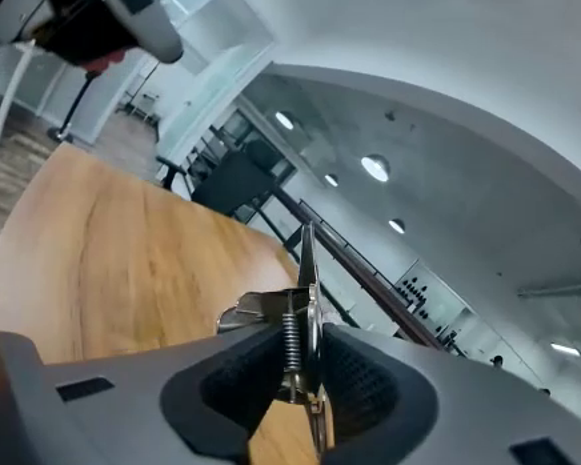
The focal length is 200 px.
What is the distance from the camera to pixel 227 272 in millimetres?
565

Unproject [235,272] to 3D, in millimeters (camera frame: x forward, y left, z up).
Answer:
(597, 166, -120)

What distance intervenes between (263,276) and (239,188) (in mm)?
910

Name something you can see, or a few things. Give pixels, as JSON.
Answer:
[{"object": "coil spring", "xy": [292, 340]}]

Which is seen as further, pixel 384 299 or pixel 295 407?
pixel 384 299

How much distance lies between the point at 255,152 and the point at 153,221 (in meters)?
1.185

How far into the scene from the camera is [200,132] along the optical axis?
2798 millimetres

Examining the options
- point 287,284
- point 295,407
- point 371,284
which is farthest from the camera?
point 371,284

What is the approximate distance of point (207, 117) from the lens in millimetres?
2721

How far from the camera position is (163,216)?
1.748ft

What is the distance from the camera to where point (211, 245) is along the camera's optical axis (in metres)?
0.616

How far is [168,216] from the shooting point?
0.553m

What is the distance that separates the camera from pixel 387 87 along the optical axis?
61.03 inches

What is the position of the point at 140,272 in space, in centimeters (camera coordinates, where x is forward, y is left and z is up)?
(33.9, 28.6, -7.7)

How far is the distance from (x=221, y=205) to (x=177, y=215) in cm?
88.2

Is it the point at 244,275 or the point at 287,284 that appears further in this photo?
the point at 287,284

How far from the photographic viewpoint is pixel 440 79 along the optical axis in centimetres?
119.7

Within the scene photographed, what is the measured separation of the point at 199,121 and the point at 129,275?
10.353 feet
